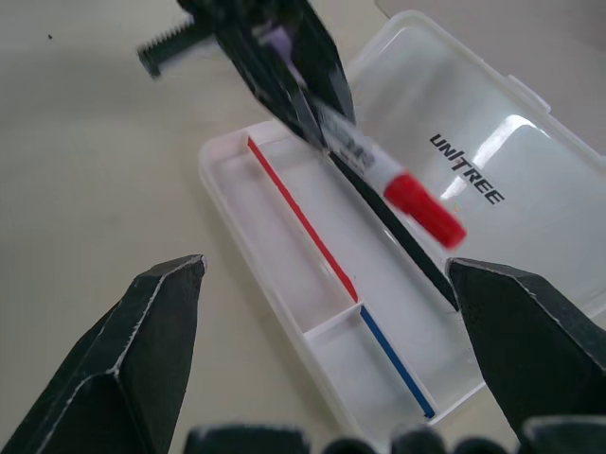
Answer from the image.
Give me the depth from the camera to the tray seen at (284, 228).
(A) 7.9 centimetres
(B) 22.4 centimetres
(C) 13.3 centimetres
(B)
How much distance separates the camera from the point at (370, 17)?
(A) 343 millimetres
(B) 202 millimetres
(A)
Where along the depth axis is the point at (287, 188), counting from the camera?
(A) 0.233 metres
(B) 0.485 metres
(A)
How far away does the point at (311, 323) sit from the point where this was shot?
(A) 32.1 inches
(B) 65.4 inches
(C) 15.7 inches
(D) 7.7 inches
(D)
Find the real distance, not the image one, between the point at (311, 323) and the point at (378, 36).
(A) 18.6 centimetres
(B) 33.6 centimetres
(A)
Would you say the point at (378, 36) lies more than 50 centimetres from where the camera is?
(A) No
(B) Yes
(A)
